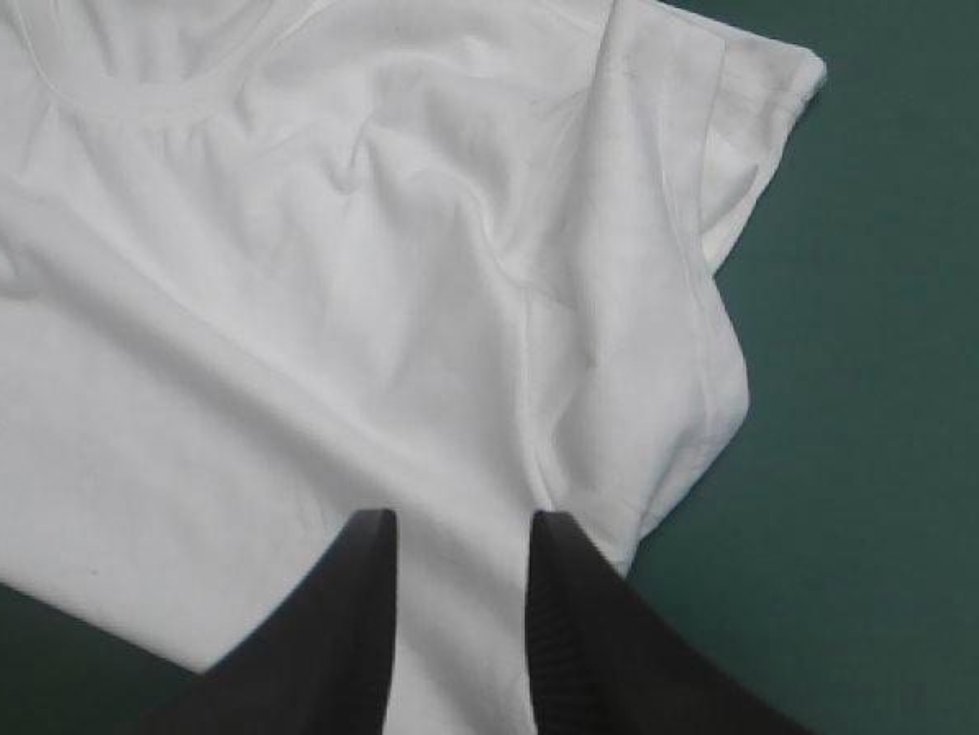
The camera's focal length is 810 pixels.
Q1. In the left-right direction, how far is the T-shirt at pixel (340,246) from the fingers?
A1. Left by 4.8 cm

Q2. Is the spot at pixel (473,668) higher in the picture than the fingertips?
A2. No

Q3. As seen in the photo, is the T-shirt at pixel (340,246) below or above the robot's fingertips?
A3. Above

